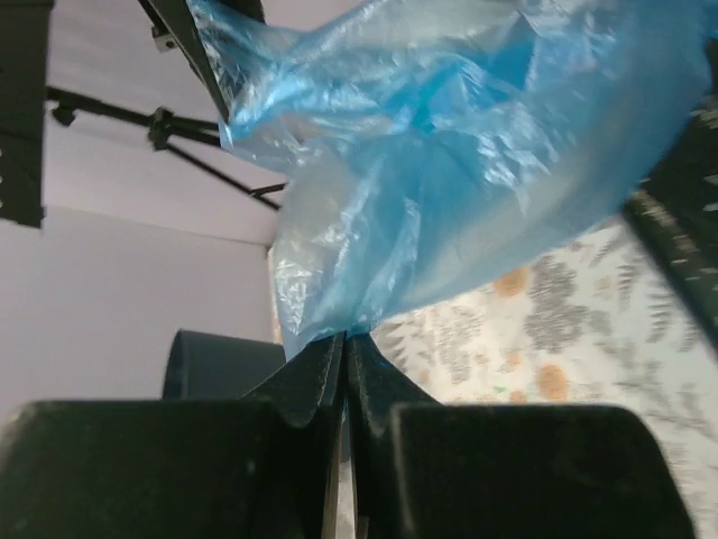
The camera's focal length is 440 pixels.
- Is point <664, 289> less than 80 centimetres out from the lens? Answer yes or no.
- Yes.
- Next: point <412, 416> or point <43, 334>, which is closer to the camera?
- Point <412, 416>.
- Say the depth of point <550, 273>. Write numbers in words.
- Thirty-eight centimetres.
- I need to know which of point <717, 383> and point <210, 444> is farther from the camera.
- Point <717, 383>.
- Please compute the straight-line distance between point <43, 334> and point <550, 273>. Write numbers in words.
- Eighty-two centimetres.
- What is the true 3D distance from point <80, 149> to point <664, 289>? Write numbers in words.
- Ninety-two centimetres.
- Guess how far point <80, 149> is from the lens. Write numbers in words.
- Eighty-one centimetres.
- Distance from point <717, 383> to point <210, 444>? Write numbers in words.
- Thirty-four centimetres.
